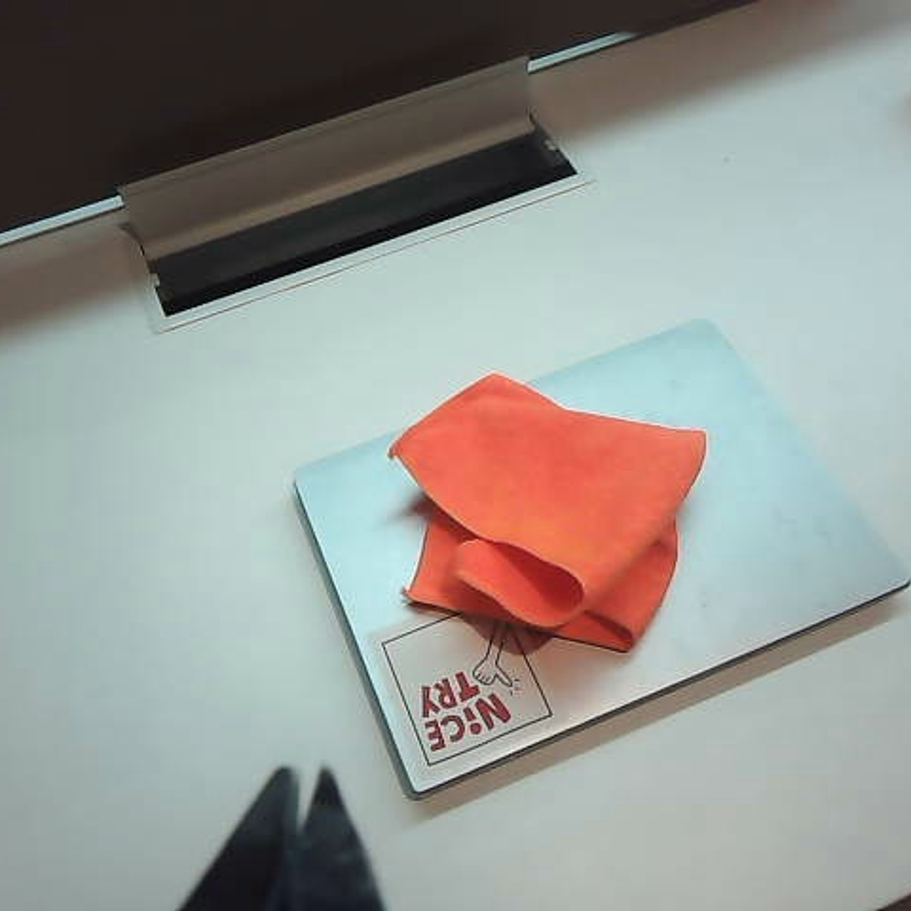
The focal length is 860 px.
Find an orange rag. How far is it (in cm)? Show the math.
Location: (555, 501)
Opposite edges: (414, 476), (676, 546)
Size in pixels = √((676 - 414)² + (546 - 476)²) = 271 px
True size ≈ 17.0 cm
Depth = focal length × true size / size in pixels = 860 × 17.0 / 271 = 53.9 cm
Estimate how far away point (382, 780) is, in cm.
50.3
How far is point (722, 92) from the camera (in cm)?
79.9
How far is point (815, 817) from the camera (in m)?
0.473
